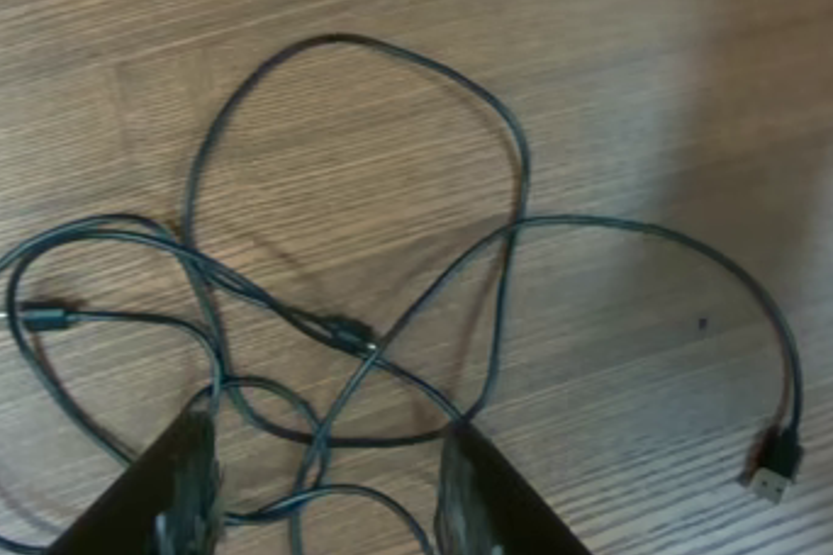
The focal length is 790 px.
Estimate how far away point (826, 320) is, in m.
0.380
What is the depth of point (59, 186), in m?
0.313
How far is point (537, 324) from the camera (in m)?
0.350
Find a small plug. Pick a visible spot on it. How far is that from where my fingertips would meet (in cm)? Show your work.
Where the fingertips would meet: pixel (329, 456), depth ≈ 9.5 cm
Small plug: pixel (778, 468), depth ≈ 36.1 cm
Forward = object depth - fingertip depth = 36.1 - 9.5 = 26.6 cm
Right of the fingertips ≈ 20.4 cm
Down from the fingertips ≈ 10.1 cm
Total distance = sqrt(forward^2 + right^2 + down^2) = sqrt(26.6^2 + 20.4^2 + 10.1^2) = 35.0 cm
